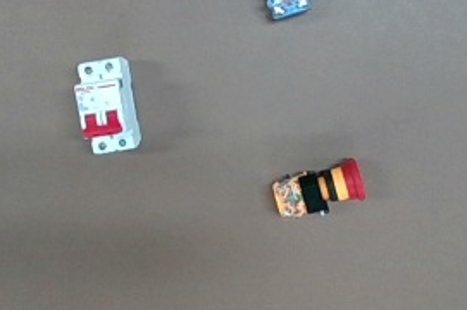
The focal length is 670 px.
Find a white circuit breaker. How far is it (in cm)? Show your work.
Pixel: (105, 102)
Endpoints: (98, 61), (114, 151)
Size in pixels = sqrt((114 - 98)^2 + (151 - 61)^2) = 91 px
Physical size: about 7.6 cm
Distance from the camera = focal length * physical size / size in pixels = 670 * 7.6 / 91 = 56.0 cm
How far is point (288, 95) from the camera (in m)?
0.596
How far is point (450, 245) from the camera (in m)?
0.609
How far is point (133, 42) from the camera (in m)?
0.594
